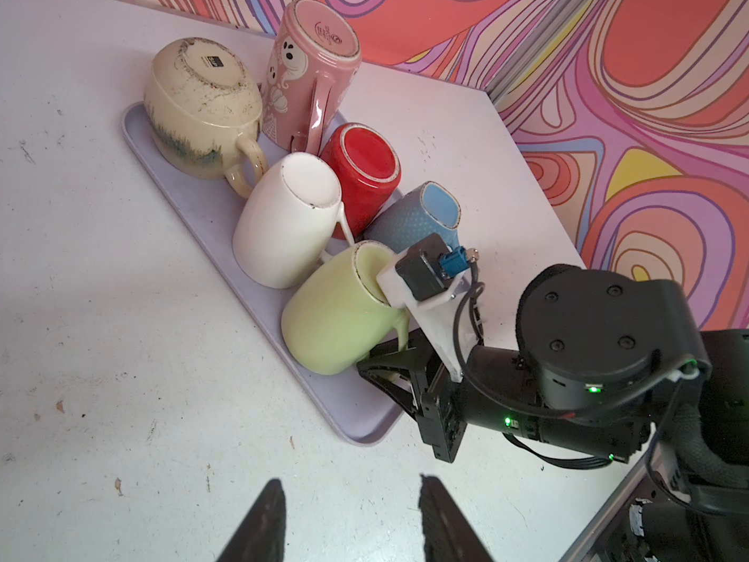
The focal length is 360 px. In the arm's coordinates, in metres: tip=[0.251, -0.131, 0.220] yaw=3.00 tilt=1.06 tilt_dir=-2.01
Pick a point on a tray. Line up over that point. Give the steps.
Tray: pixel (338, 410)
Where the gripper would land: (213, 513)
Error right in the picture ≈ 0.096 m
Error up in the picture ≈ 0.076 m
Picture right, in the arm's axes = (cos(yaw), sin(yaw)) = (cos(3.00), sin(3.00)) = (-0.990, 0.141)
Picture up, in the arm's axes = (-sin(yaw), cos(yaw)) = (-0.141, -0.990)
Move = error right * picture right + error up * picture up = 0.096 * (-0.990, 0.141) + 0.076 * (-0.141, -0.990) = (-0.106, -0.062) m
Goal = tip + move = (0.251, -0.131) + (-0.106, -0.062) = (0.145, -0.193) m
Distance to move = sqrt((-0.106)^2 + (-0.062)^2) = 0.123 m
Lined up already (within 0.02 m)? 0.123 >= 0.02, so no
